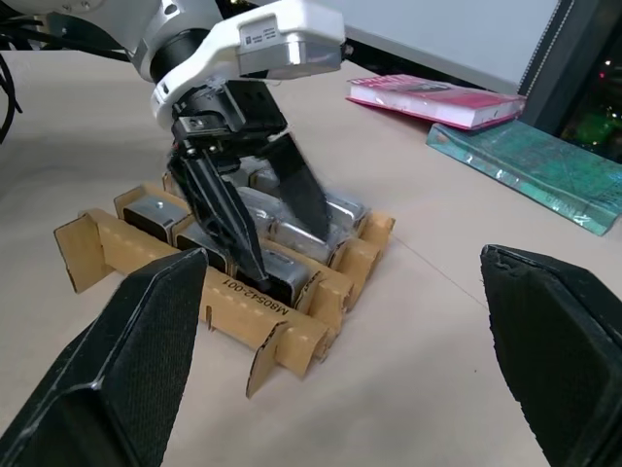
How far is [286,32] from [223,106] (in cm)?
5.2

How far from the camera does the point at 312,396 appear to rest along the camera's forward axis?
21.9cm

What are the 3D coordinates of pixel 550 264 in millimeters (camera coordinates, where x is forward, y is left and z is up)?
(76, -49, -7)

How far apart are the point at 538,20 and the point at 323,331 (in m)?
0.78

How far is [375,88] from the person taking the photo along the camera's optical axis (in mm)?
596

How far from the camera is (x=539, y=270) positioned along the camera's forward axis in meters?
0.08

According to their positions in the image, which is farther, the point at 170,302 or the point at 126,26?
the point at 126,26

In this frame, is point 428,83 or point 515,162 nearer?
point 515,162

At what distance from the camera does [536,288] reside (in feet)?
0.24

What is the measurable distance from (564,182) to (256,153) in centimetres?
39.2

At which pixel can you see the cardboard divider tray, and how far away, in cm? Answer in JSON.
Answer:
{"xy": [255, 301], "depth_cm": 21.9}

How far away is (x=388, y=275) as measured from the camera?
12.30 inches

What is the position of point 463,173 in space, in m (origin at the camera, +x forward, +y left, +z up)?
(0.491, -0.201, 0.071)

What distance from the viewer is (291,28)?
172mm

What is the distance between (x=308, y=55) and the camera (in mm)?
181

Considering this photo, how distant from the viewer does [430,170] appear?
48.6cm

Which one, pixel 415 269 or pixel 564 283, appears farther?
pixel 415 269

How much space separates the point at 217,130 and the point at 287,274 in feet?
0.29
